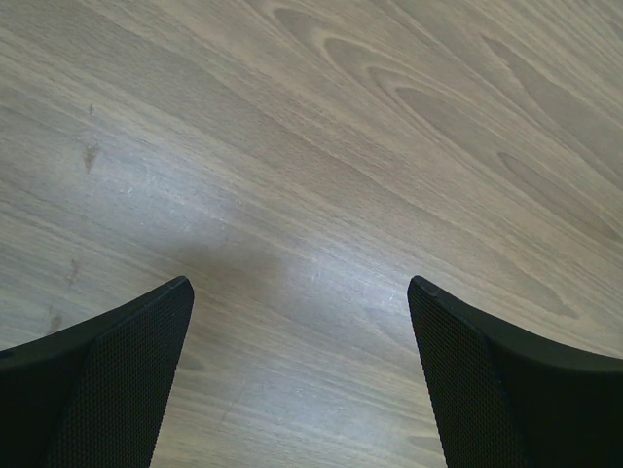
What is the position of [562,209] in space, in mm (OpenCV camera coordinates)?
(201, -24, 306)

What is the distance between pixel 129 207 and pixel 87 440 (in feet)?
0.476

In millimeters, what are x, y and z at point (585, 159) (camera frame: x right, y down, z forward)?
(227, -66, 315)

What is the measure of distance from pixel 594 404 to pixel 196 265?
194mm

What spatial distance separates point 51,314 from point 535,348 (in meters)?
0.213

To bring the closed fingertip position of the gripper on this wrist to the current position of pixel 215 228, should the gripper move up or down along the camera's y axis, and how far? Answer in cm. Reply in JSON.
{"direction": "up", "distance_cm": 2.5}

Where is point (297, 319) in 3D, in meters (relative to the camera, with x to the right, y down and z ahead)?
(-0.010, 0.049, 0.233)

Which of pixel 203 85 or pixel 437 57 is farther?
pixel 437 57

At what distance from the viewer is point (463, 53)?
0.907 ft

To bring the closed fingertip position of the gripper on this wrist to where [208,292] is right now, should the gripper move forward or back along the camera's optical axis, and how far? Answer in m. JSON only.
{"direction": "forward", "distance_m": 0.068}

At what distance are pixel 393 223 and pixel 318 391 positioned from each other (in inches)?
4.64

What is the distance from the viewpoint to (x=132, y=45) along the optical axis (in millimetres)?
206

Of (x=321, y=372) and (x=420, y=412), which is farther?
(x=420, y=412)

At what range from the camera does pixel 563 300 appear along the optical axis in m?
0.305

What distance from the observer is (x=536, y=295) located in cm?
29.5

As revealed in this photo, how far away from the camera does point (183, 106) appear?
0.214 metres

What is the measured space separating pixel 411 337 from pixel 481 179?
0.414 ft

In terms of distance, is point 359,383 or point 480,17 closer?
point 359,383

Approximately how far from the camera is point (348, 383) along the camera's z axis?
0.243 meters

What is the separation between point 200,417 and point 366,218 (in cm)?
15.5

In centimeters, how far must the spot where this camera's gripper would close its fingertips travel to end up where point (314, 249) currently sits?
8.9

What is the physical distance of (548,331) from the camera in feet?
0.981

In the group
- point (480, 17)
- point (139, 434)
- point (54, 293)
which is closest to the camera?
point (139, 434)

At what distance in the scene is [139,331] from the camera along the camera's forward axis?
10.6 cm

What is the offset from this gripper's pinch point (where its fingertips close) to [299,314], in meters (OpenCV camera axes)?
(-0.003, 0.027, 0.084)

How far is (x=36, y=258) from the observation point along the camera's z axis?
19.0cm

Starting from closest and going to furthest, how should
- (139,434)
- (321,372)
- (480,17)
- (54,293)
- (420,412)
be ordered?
(139,434) < (54,293) < (321,372) < (420,412) < (480,17)
